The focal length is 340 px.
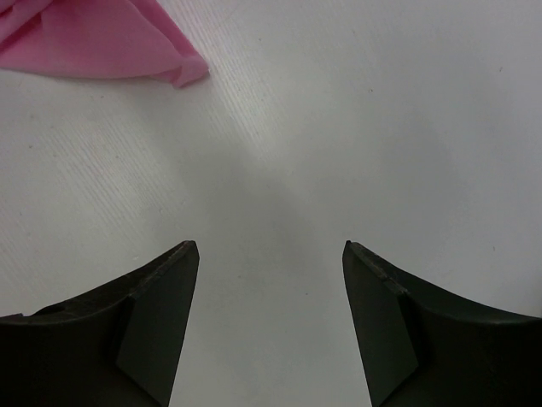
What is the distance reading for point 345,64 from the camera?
30.1 centimetres

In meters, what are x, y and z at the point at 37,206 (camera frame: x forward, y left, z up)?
(0.290, 0.204, -0.003)

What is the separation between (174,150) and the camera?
0.296 meters

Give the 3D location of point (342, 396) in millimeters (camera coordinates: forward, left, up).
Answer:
(357, -76, -205)

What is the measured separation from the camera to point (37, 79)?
273 mm

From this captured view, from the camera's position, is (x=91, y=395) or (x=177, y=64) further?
(x=177, y=64)

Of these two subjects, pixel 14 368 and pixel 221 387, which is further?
pixel 221 387

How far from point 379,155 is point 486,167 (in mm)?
114

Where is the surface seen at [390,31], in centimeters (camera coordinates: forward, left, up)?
(30.1, -10.8, 15.5)

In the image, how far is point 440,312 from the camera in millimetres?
69

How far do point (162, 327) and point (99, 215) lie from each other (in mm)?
229

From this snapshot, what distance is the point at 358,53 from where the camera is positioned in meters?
0.301

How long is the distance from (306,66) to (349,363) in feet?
0.980

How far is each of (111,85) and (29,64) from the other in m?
0.060

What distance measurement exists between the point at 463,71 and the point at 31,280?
0.444 metres

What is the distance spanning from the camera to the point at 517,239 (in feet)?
1.152

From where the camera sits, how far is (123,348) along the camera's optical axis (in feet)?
0.255

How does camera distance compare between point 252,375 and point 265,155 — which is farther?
point 252,375

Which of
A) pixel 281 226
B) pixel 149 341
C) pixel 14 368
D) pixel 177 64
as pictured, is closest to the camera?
pixel 14 368

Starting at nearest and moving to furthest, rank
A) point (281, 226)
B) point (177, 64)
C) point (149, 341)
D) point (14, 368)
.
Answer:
point (14, 368) → point (149, 341) → point (177, 64) → point (281, 226)

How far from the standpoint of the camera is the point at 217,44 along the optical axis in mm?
286

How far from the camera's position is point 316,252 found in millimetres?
327

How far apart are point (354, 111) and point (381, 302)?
24.5 centimetres
